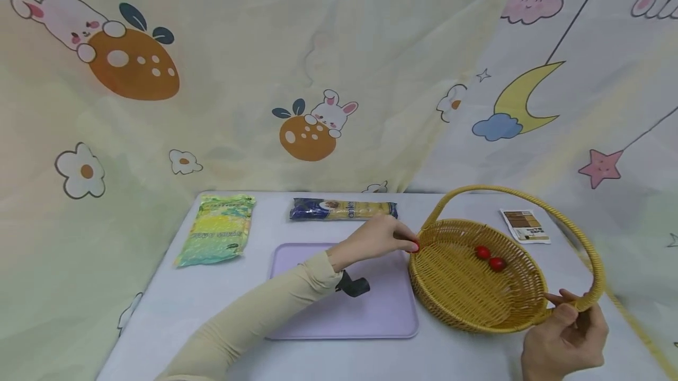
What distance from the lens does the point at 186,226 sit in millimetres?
619

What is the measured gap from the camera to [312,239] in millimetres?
608

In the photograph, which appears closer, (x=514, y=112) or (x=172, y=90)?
(x=172, y=90)

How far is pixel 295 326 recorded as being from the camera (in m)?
0.458

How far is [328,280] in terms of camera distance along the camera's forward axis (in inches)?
14.48

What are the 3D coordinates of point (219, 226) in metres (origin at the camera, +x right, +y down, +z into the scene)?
(-0.284, 0.098, 0.597)

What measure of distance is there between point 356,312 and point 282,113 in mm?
475

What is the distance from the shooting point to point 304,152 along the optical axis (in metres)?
0.595

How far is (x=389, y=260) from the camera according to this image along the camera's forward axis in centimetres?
57.5

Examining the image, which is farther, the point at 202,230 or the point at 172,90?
the point at 202,230

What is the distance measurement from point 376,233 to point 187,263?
0.424m

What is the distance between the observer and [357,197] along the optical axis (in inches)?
28.02

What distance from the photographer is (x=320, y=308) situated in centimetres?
48.1

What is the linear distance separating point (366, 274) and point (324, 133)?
35.5 cm

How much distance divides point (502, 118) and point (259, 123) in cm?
54.2

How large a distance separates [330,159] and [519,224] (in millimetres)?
533

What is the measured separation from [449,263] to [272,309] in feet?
1.350

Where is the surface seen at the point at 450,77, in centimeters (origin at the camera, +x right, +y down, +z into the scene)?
(22.2, -24.7, 48.5)

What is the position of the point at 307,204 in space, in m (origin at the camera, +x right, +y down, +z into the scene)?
(-0.080, 0.043, 0.653)

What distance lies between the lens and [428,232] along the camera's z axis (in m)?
0.590

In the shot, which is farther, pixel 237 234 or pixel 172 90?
pixel 237 234
